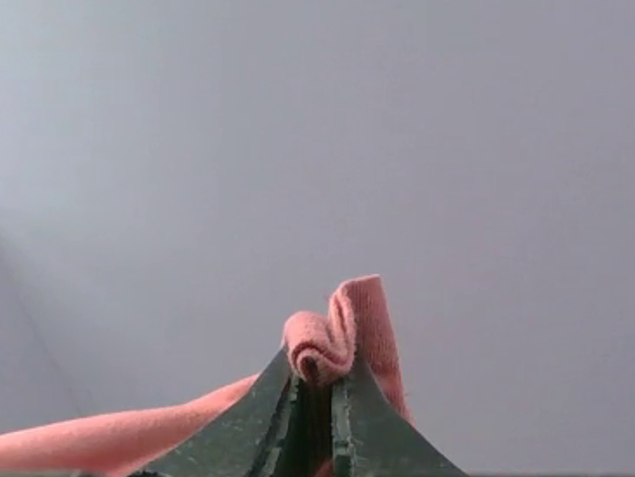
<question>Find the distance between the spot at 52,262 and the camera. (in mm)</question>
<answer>It's 1057 mm away.</answer>
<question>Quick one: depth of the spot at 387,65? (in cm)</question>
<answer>About 79.8 cm from the camera.</answer>
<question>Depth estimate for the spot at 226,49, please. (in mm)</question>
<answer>About 853 mm from the camera.</answer>
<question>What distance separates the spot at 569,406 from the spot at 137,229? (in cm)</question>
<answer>Around 63.4 cm.</answer>
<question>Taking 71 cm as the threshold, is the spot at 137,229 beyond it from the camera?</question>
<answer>yes</answer>
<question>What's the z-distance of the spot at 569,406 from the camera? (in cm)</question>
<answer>Roughly 84.5 cm.</answer>
